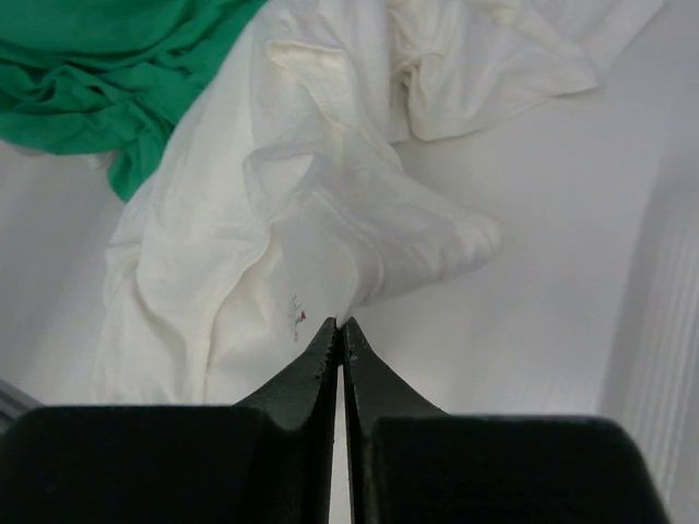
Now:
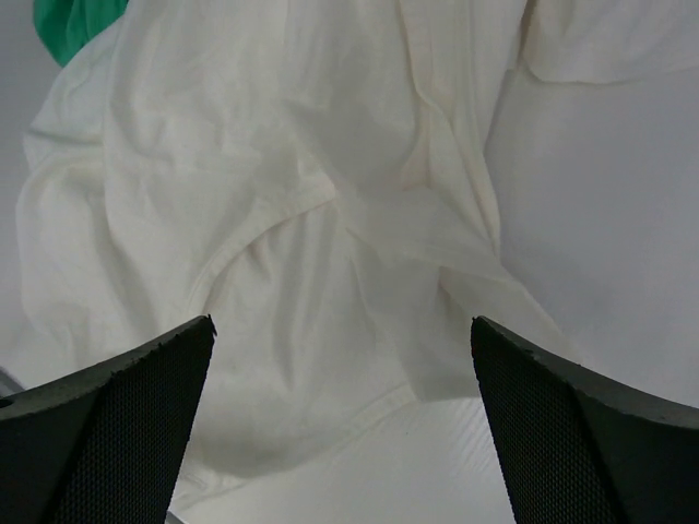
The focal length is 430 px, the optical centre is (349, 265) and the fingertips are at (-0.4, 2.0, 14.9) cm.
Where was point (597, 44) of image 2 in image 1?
[449, 112]
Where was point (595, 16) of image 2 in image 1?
[440, 99]
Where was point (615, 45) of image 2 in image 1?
[459, 111]
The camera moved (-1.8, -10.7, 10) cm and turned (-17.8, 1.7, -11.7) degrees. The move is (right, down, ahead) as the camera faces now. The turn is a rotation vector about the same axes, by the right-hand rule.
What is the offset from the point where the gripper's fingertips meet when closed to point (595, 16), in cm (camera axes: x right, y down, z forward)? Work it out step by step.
Match in image 1: (440, 99)
Lens distortion: small
Without the rotation = (440, 99) rotated by (17.8, -1.7, 11.7) degrees = (495, -52)
Shift in x = 495 - 595 = -100 px
Pixels from centre = 495 - 349 = 146 px
Depth = (focal length · move right - pixels from centre · move ahead) / shift = (430 · (-1.8) - 146 · 10) / (-100) = (-774 - 1460) / (-100) = -2234 / (-100) = 22.3 cm
Right of the camera ≈ 13.0 cm
Down from the camera ≈ -13.1 cm
Offset = (right, down, depth) - fingertips = (13.0, -13.1, 22.3) - (-0.4, 2.0, 14.9) = (13.4, -15.1, 7.4) cm
Between the fingers? no
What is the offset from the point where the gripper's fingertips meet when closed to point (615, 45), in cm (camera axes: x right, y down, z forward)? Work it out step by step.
Match in image 1: (459, 111)
Lens distortion: small
Without the rotation = (459, 111) rotated by (17.8, -1.7, 11.7) degrees = (512, -30)
Shift in x = 512 - 615 = -103 px
Pixels from centre = 512 - 349 = 163 px
Depth = (focal length · move right - pixels from centre · move ahead) / shift = (430 · (-1.8) - 163 · 10) / (-103) = (-774 - 1630) / (-103) = -2404 / (-103) = 23.3 cm
Right of the camera ≈ 14.7 cm
Down from the camera ≈ -12.2 cm
Offset = (right, down, depth) - fingertips = (14.7, -12.2, 23.3) - (-0.4, 2.0, 14.9) = (15.1, -14.2, 8.4) cm
Between the fingers? no
